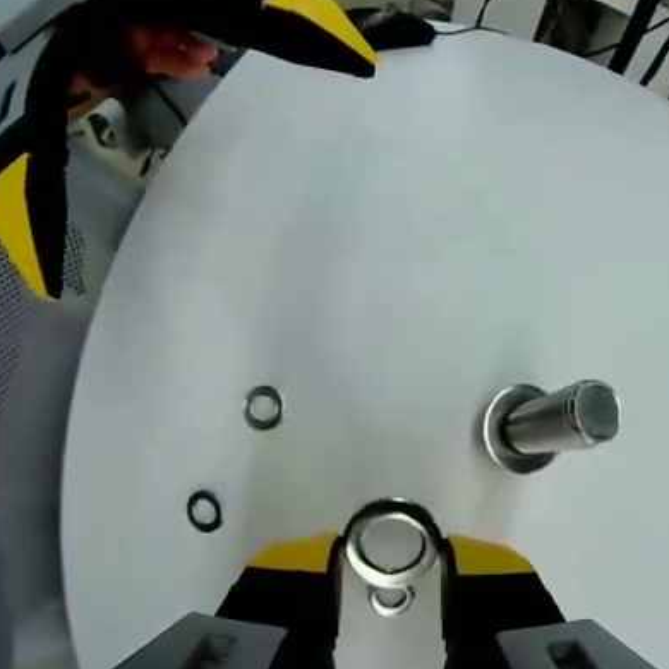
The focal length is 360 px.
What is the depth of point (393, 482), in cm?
14.5
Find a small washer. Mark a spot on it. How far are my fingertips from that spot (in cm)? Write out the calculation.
Where the fingertips would meet: at (389, 546), depth ≈ 12.5 cm
Small washer: at (259, 393), depth ≈ 15.3 cm
Ahead = object depth − fingertip depth = 15.3 − 12.5 = 2.8 cm
Right of the fingertips ≈ -5.6 cm
Down from the fingertips ≈ -5.6 cm
Distance = √(ahead² + right² + down²) = √(2.8² + (-5.6)² + (-5.6)²) = 8.4 cm
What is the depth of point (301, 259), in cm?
16.7
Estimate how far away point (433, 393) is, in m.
0.153
